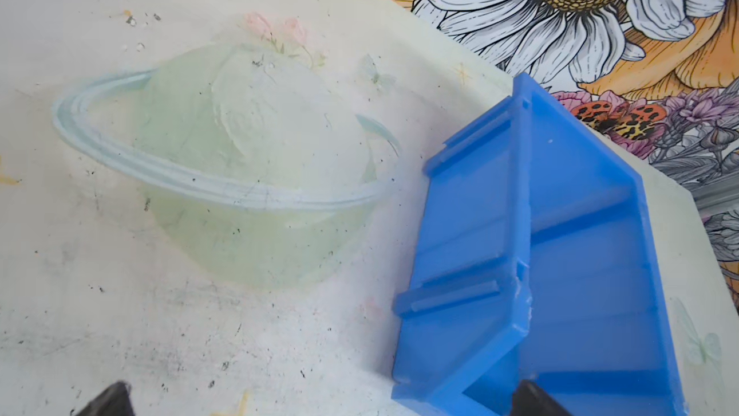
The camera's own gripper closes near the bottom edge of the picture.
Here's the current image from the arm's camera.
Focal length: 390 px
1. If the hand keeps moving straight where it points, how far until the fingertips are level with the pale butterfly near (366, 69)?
34.2 centimeters
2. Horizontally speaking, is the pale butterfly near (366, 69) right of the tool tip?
Yes
